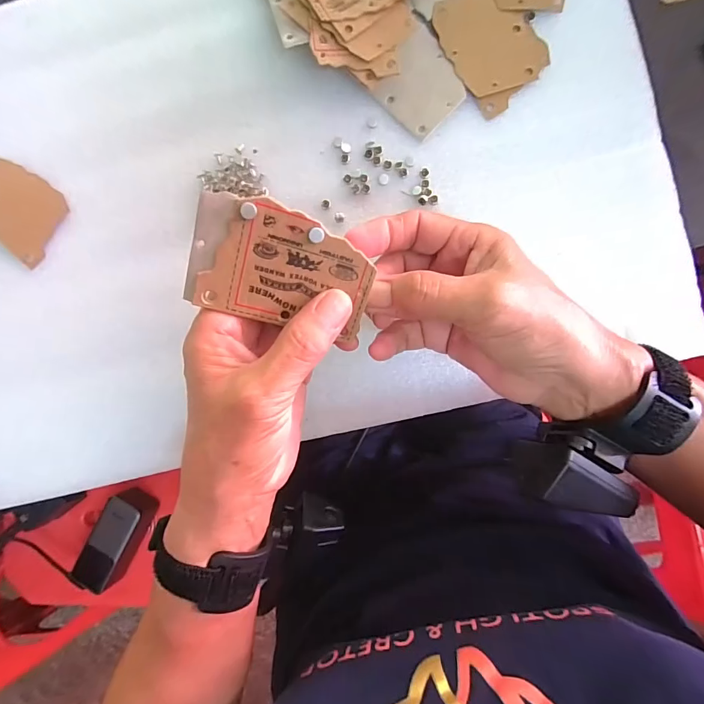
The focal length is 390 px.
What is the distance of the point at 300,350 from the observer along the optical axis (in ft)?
0.583

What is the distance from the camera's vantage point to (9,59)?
30.9 centimetres

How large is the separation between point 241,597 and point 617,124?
1.202ft

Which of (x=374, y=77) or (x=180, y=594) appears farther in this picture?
(x=374, y=77)

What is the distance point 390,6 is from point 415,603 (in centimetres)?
38.1

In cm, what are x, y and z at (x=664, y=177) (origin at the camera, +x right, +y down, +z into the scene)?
(20.0, -11.2, 25.4)

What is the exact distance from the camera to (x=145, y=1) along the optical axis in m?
0.297

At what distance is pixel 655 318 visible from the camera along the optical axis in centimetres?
25.6

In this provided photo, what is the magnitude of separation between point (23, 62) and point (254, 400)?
350 mm

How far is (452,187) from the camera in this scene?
0.270 m

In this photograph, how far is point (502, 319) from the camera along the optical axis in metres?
0.177

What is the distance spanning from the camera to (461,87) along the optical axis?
0.873 feet

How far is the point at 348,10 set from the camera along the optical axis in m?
0.256

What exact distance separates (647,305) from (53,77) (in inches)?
18.09

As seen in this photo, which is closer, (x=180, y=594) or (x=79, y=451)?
(x=180, y=594)

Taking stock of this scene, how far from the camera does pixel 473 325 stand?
18.2cm

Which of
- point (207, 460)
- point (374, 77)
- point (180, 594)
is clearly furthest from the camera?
point (374, 77)

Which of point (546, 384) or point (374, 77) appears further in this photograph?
point (374, 77)

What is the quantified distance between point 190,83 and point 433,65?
0.176m

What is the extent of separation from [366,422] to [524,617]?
14.0 centimetres

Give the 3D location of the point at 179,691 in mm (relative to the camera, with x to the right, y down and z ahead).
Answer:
(-98, 193, 223)

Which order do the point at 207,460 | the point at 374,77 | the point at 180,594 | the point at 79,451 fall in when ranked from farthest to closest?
the point at 79,451 → the point at 374,77 → the point at 180,594 → the point at 207,460

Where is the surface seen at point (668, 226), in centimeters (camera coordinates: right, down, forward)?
(20.3, -8.0, 25.4)
